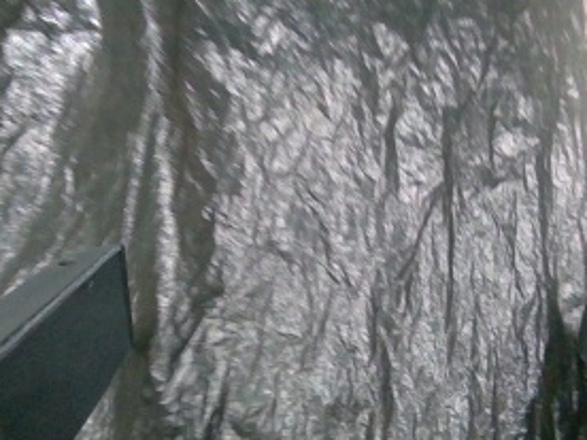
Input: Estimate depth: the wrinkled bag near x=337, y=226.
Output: Its depth is about 13.1 centimetres.
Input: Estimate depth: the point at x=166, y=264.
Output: Its depth is about 12.6 centimetres.
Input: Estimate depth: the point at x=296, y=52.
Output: Its depth is about 15.3 centimetres.
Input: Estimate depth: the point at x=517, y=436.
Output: Its depth is about 11.1 centimetres.
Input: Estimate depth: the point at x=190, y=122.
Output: Its depth is about 14.3 centimetres.
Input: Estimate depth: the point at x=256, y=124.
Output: Its depth is about 14.4 centimetres.
